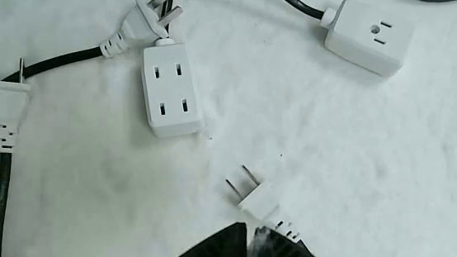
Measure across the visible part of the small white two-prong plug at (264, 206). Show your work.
Actual size: about 2.1 cm
Endpoints: (257, 219), (276, 189)
Apparent size = sqrt((276 - 257)^2 + (219 - 189)^2) = 36 px
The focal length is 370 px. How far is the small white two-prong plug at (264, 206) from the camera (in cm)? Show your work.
Depth = focal length * actual size / apparent size = 370 * 2.1 / 36 = 21.6 cm
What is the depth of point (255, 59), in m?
0.231
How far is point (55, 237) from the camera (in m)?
0.205
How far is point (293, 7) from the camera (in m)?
0.238
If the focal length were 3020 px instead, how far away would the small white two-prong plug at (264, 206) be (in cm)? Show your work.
Depth = focal length * actual size / apparent size = 3020 * 2.1 / 36 = 176.2 cm
